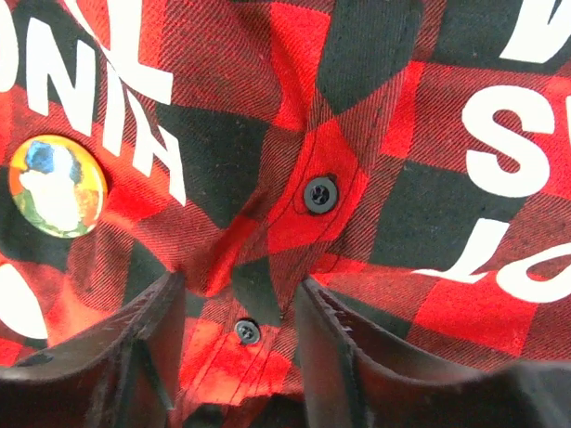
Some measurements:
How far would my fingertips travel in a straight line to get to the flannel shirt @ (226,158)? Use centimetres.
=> about 4.6 centimetres
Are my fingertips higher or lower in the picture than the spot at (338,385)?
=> higher
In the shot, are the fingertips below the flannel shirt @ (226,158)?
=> yes
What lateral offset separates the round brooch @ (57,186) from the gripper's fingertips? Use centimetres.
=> 7.4 centimetres left
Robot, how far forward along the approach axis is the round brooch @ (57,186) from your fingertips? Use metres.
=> about 0.037 metres
